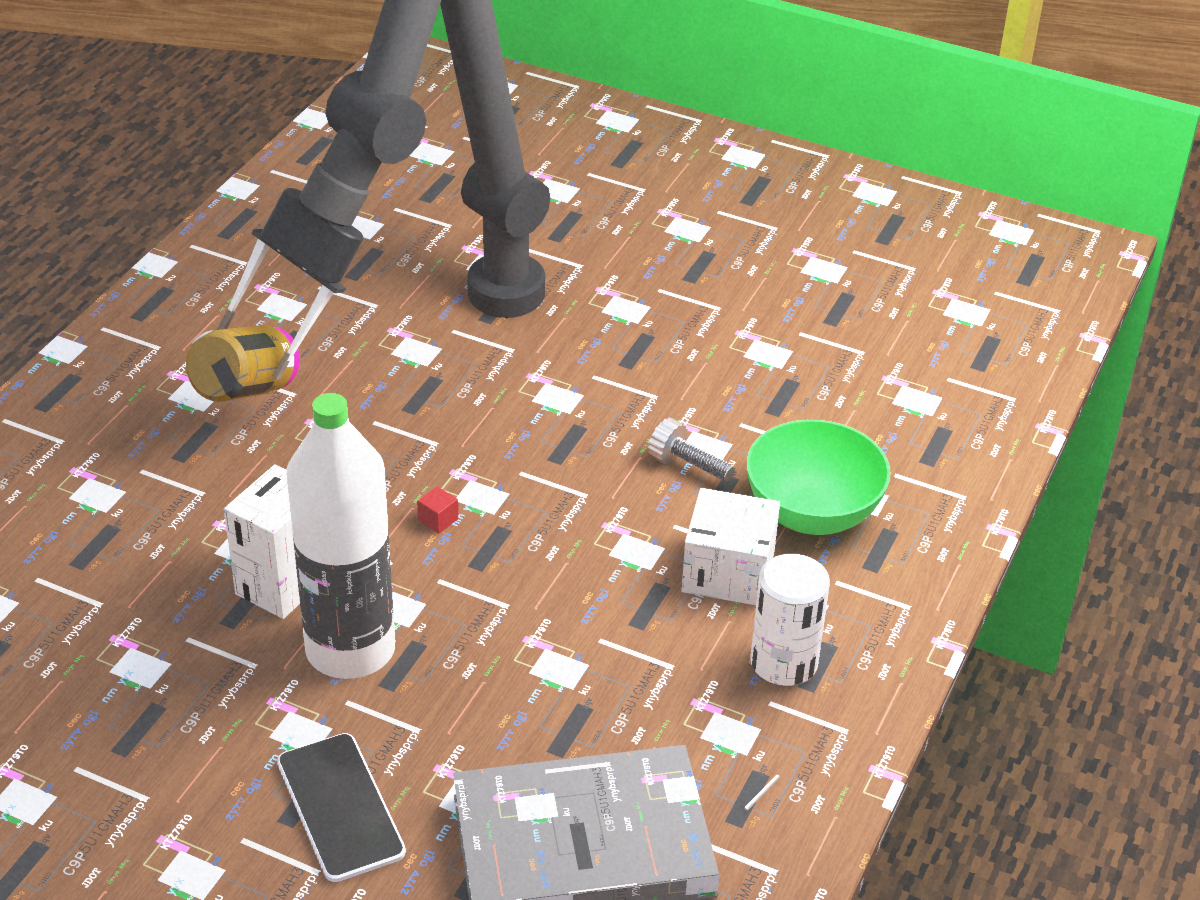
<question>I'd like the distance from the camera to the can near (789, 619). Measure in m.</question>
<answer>1.90 m</answer>
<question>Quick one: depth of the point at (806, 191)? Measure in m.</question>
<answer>2.59 m</answer>
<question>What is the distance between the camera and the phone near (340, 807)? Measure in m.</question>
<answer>1.83 m</answer>
